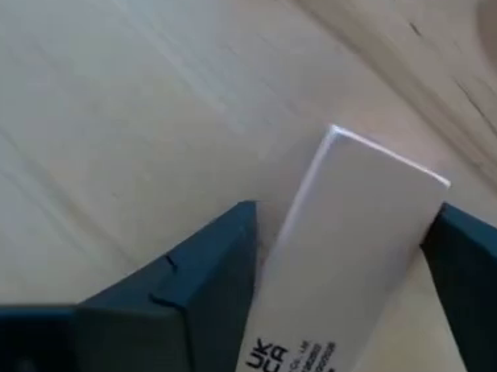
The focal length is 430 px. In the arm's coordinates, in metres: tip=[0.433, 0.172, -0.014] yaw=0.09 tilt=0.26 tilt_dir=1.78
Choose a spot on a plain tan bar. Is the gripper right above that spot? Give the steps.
Plain tan bar: at (343, 252)
Spot straight below the gripper: (349, 218)
Gap right in the image: about -0.002 m
Gap up in the image: about -0.003 m
Image right, in the arm's axes = (cos(yaw), sin(yaw)) = (cos(0.09), sin(0.09)) = (0.996, 0.090)
Image up, in the arm's axes = (-sin(yaw), cos(yaw)) = (-0.090, 0.996)
Move = gap right * image right + gap up * image up = -0.002 * (0.996, 0.090) + (-0.003) * (-0.090, 0.996) = (-0.002, -0.003) m
New position = tip + move = (0.433, 0.172) + (-0.002, -0.003) = (0.431, 0.169) m
Length of the move = sqrt((-0.002)^2 + (-0.003)^2) = 0.004 m
Lined up (within 0.02 m)? 0.004 < 0.02, so yes
